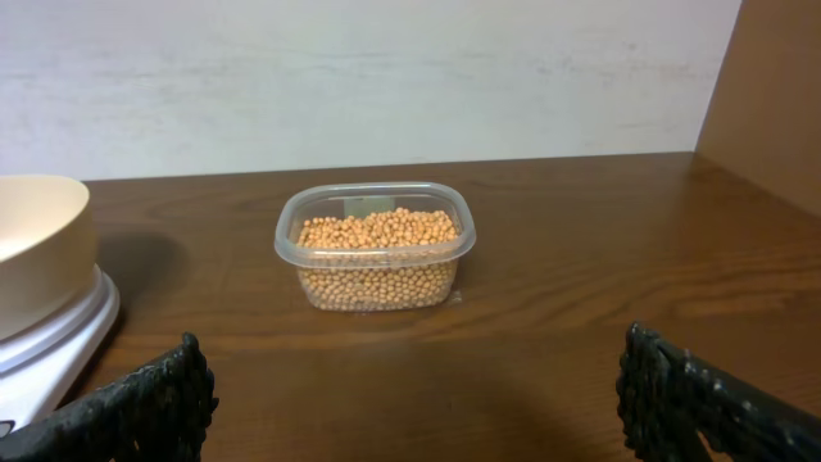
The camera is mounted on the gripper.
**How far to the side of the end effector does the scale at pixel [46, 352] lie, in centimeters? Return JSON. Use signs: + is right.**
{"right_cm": -24.7}

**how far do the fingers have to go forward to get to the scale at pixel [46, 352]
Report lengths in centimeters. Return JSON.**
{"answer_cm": 14.8}

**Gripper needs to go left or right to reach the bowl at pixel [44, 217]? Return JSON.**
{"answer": "left"}

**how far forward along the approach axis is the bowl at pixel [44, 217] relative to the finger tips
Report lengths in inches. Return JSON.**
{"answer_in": 9.4}

